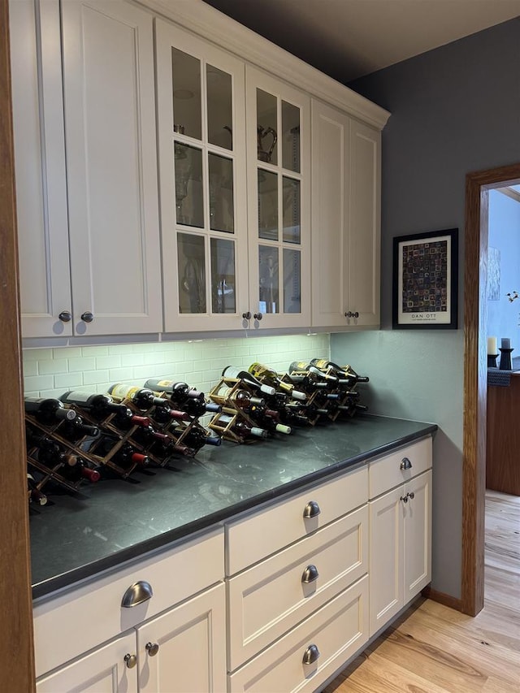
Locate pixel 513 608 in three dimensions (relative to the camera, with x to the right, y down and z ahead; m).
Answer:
(1.28, 1.33, 2.40)

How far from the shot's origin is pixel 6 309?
0.81 meters

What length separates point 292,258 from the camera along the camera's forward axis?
81.2 inches

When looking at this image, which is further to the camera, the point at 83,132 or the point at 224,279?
the point at 224,279

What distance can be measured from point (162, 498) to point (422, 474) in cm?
143

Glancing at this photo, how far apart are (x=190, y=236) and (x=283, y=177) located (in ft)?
1.93

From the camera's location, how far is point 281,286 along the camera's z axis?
2010 millimetres

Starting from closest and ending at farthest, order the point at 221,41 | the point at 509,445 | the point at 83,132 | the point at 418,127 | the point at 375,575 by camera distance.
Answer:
the point at 83,132 → the point at 221,41 → the point at 375,575 → the point at 418,127 → the point at 509,445

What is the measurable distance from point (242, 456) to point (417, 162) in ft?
5.62

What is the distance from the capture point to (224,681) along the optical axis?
1.38 meters

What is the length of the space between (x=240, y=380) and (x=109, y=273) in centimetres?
79

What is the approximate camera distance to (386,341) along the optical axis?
2.59m

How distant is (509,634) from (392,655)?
1.95ft

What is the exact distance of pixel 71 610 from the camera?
105 cm

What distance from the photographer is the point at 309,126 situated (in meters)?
2.09

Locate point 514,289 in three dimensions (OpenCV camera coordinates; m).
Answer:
(2.85, -0.64, 5.32)

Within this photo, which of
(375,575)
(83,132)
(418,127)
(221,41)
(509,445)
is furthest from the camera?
(509,445)

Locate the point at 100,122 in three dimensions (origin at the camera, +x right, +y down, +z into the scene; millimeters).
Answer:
(-469, -659, 1396)

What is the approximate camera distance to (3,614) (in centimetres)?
82

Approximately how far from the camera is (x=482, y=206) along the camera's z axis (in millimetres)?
2232

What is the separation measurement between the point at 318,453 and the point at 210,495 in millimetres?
578

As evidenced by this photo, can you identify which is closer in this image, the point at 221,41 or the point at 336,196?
the point at 221,41
